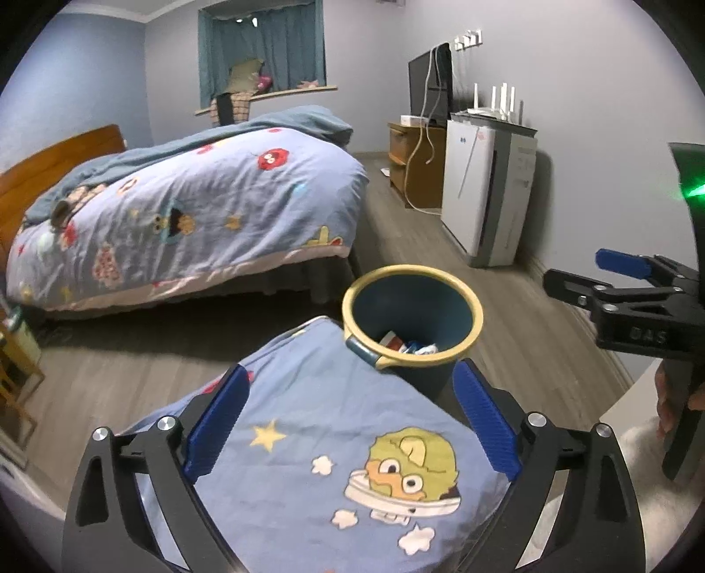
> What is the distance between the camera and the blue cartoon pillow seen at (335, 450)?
It's about 314 mm away.
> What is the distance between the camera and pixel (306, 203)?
It's about 510 mm away.
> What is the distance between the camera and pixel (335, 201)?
It's about 504 mm away.
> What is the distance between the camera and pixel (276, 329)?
It's about 813 mm away.
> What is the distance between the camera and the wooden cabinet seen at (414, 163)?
It's about 1371 mm away.
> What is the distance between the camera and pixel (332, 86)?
It's about 2335 mm away.
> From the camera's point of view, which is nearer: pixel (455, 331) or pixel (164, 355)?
Going with pixel (455, 331).
